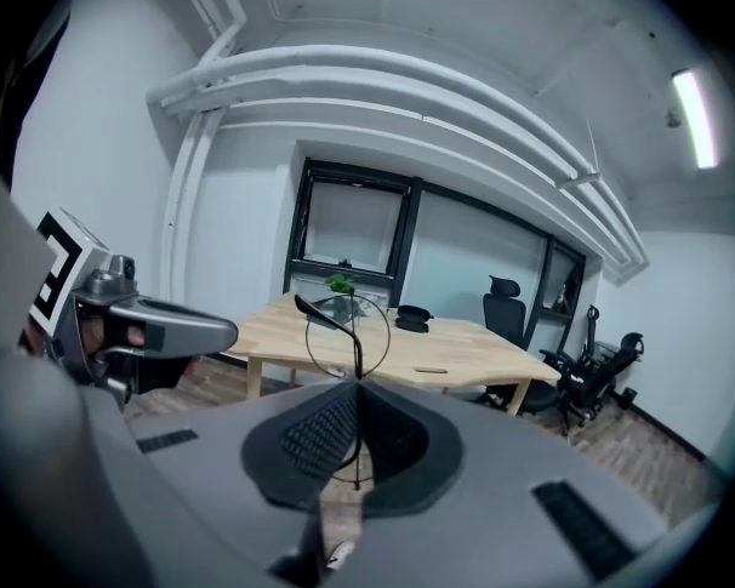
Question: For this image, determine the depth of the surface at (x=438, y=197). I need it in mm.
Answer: 1458 mm

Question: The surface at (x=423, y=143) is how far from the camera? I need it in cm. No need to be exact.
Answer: 105 cm

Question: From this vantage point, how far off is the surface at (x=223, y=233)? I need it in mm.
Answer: 1061 mm

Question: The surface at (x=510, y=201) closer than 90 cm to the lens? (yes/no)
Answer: No

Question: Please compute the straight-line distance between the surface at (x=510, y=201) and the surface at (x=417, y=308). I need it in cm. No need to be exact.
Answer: 137 cm

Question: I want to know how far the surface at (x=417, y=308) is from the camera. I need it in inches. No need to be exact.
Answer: 36 in

